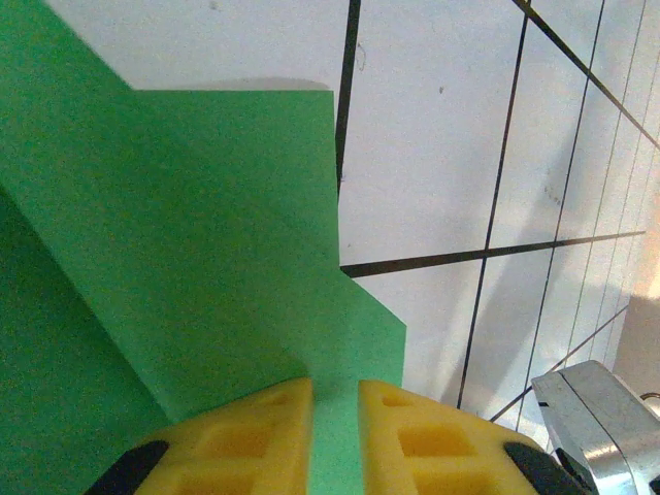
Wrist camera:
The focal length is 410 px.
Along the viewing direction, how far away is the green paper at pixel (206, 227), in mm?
Around 76 mm
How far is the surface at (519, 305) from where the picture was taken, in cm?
Around 22.6 cm
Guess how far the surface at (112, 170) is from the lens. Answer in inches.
Around 2.5 in
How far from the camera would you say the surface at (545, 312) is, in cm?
Around 26.6 cm
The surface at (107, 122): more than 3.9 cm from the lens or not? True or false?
True
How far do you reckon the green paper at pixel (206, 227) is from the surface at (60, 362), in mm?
Around 32 mm
